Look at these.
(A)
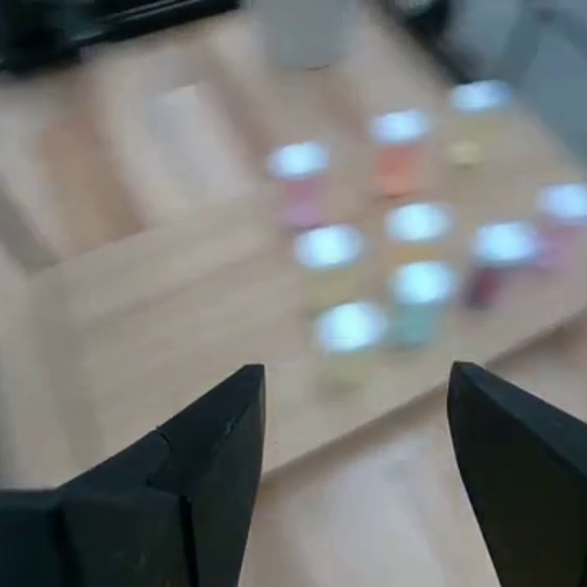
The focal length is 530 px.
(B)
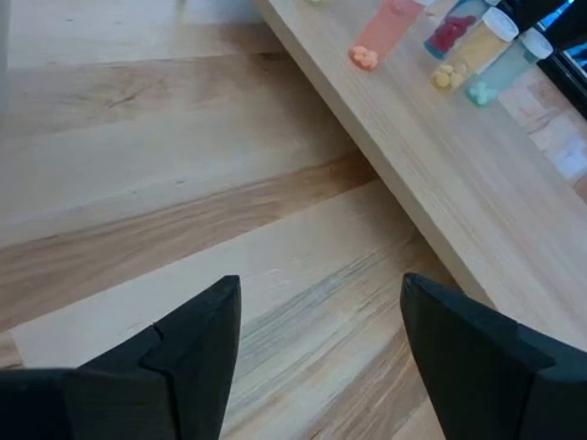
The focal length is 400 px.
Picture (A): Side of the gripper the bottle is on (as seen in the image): right
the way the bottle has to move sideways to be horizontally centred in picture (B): left.
